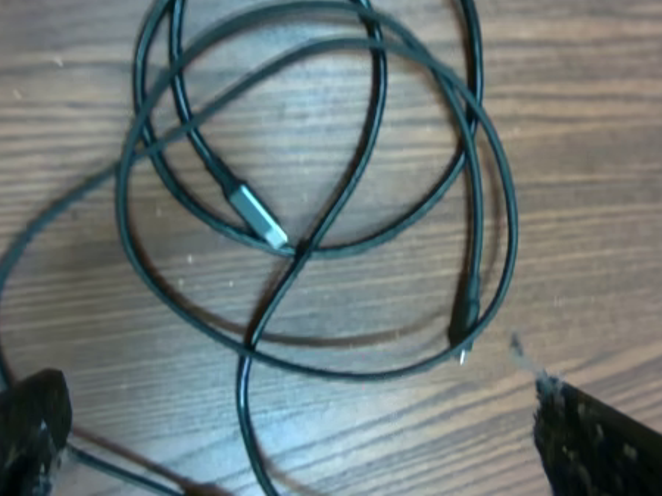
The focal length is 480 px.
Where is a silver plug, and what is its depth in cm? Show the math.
Pixel: (262, 220)
Edge pixels: (235, 192), (283, 247)
Size in pixels = sqrt((283 - 235)^2 + (247 - 192)^2) = 73 px
Physical size: about 2.9 cm
Distance = focal length * physical size / size in pixels = 480 * 2.9 / 73 = 19.1 cm
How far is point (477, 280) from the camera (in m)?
0.214
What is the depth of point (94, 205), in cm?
18.5
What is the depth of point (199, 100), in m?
0.184
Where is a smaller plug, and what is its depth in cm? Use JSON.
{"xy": [461, 327], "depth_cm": 22.1}
